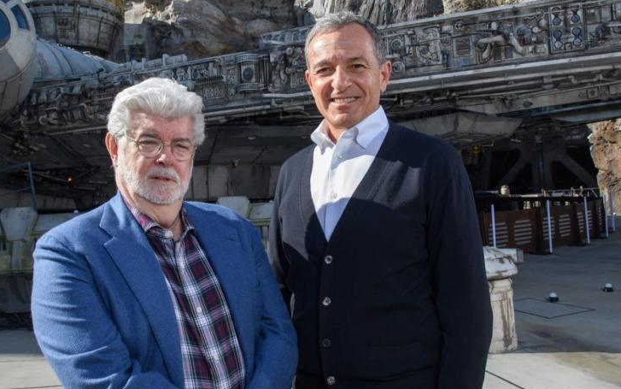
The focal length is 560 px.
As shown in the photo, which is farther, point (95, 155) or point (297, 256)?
point (95, 155)

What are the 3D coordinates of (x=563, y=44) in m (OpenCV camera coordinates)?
(4.48, -2.64, 10.22)

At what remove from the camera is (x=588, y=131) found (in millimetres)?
28123

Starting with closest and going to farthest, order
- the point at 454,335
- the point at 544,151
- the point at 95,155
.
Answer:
the point at 454,335, the point at 95,155, the point at 544,151

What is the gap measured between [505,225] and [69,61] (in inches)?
455

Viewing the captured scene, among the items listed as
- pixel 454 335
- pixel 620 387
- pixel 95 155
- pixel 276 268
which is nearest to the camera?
pixel 454 335

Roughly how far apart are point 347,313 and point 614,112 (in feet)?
51.7

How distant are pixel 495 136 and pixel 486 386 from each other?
29.9 feet

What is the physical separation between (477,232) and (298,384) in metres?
0.82

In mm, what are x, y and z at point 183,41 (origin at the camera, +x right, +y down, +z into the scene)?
(-10190, -12154, 44961)

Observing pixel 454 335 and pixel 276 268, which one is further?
pixel 276 268

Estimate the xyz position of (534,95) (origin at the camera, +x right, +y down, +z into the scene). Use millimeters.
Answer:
(4554, -2007, 11661)

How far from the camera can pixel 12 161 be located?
12949 mm

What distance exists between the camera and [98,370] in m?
1.44

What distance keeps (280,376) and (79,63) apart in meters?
15.0

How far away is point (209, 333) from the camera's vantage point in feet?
5.59

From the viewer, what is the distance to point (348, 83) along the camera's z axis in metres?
1.96

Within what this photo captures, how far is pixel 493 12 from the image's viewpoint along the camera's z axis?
10.4m

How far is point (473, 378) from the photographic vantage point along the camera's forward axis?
1.69 m

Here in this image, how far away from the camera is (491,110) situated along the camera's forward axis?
11.8 metres

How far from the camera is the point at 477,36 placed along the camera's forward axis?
406 inches

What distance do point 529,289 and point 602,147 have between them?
92.4 ft

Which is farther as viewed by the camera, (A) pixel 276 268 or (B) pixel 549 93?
(B) pixel 549 93
